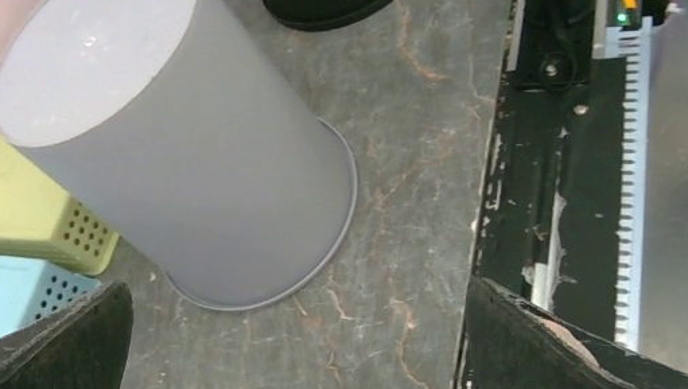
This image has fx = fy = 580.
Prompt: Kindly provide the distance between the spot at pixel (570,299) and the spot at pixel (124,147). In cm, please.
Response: Close to 36.4 cm.

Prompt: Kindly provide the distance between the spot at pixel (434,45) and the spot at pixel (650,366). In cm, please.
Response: Close to 61.2 cm.

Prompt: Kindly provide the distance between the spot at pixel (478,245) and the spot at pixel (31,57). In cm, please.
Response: Close to 41.0 cm.

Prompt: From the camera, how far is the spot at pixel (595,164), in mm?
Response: 532 mm.

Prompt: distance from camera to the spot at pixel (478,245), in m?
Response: Around 0.535 m.

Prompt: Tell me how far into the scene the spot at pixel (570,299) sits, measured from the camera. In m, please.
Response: The camera is 0.481 m from the spot at pixel (570,299).

